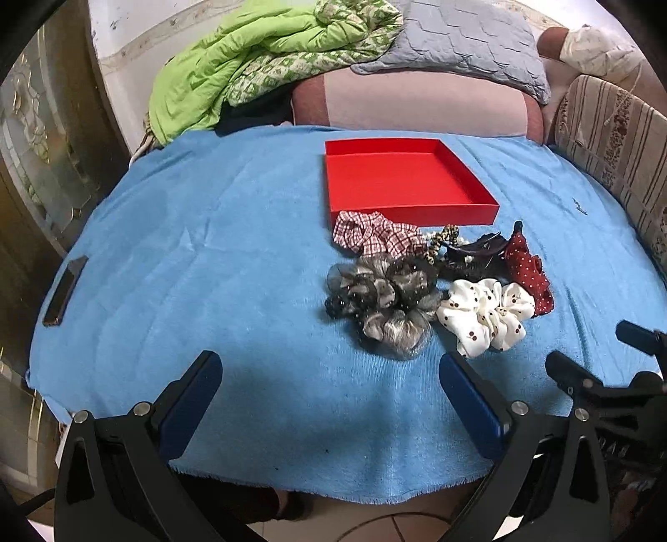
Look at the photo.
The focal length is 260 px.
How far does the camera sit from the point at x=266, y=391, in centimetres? 19.8 centimetres.
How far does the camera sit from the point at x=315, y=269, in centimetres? 28.1 centimetres.
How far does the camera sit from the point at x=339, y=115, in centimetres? 59.3 centimetres.
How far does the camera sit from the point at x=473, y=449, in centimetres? 14.9 centimetres.
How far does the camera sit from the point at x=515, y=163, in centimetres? 43.7 centimetres.
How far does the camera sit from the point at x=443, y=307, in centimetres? 20.3 centimetres.
